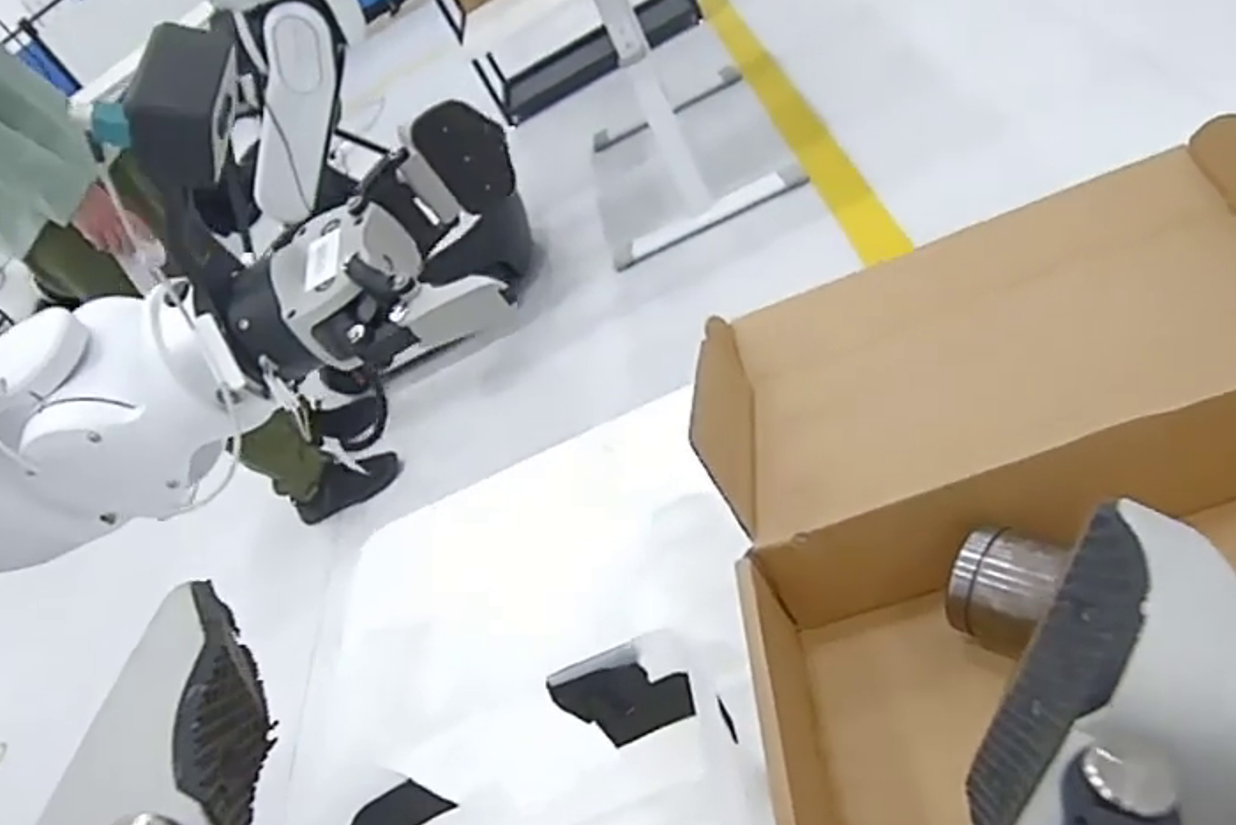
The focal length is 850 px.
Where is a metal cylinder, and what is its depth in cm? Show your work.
Location: (1002, 585)
Opposite edges: (982, 644), (1020, 534)
Apparent size = sqrt((1020 - 982)**2 + (644 - 534)**2) = 116 px
Real size ~ 5.1 cm
Distance = focal length * real size / apparent size = 850 * 5.1 / 116 = 37.4 cm
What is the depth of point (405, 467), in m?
1.899
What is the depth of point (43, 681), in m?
1.908
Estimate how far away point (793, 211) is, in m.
1.789
